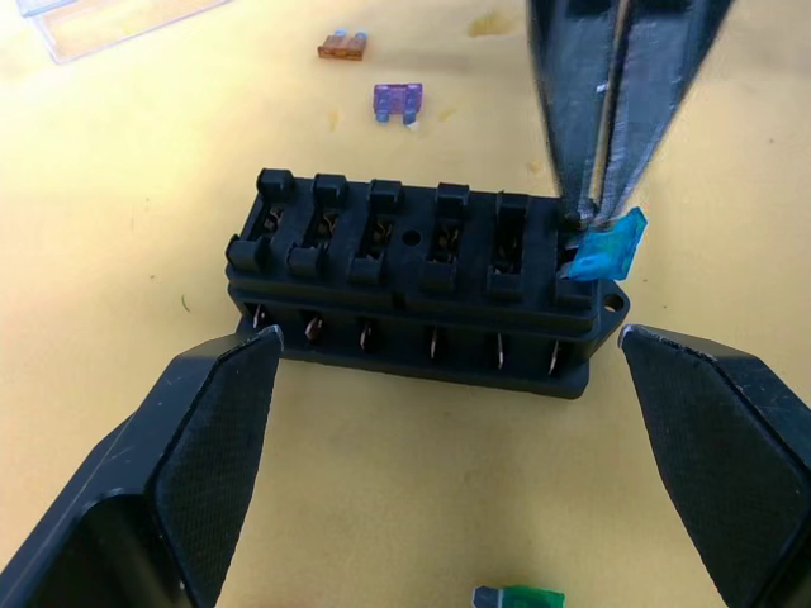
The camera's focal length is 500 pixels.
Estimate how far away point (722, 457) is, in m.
0.071
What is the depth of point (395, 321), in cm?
12.8
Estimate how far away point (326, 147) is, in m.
0.190
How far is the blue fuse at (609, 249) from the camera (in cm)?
9.8
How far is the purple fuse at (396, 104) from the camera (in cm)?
19.4
